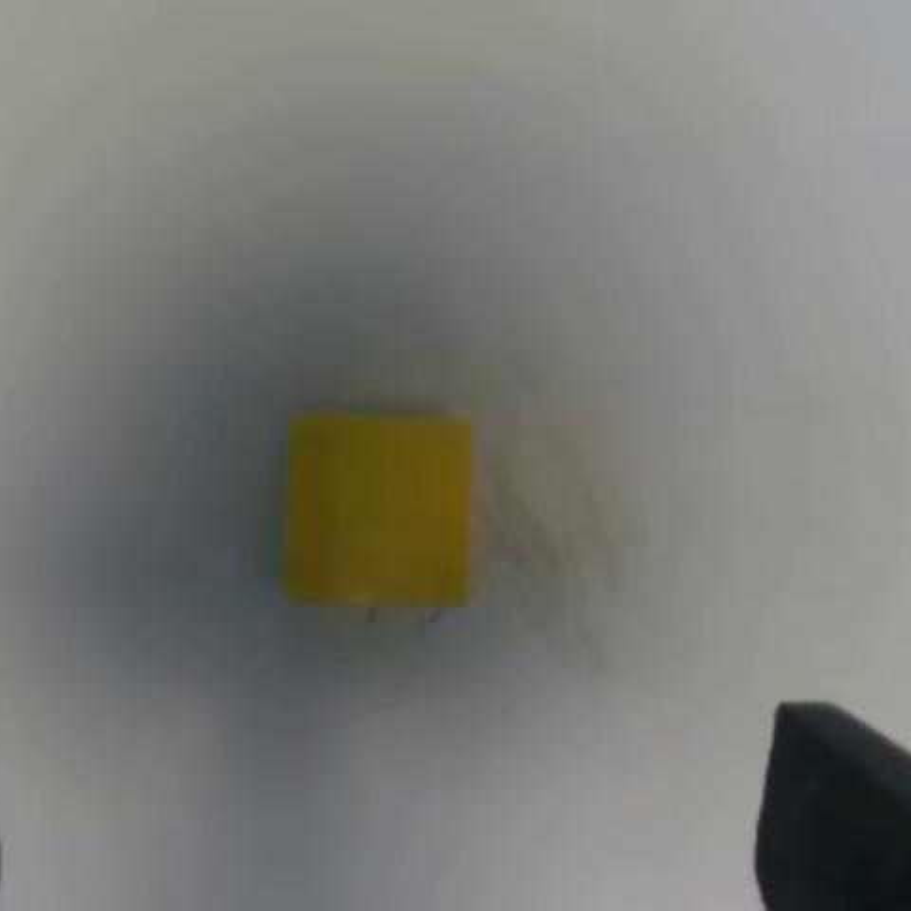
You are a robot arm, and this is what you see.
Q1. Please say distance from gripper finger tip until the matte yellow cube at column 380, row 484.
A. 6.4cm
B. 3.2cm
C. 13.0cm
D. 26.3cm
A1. C

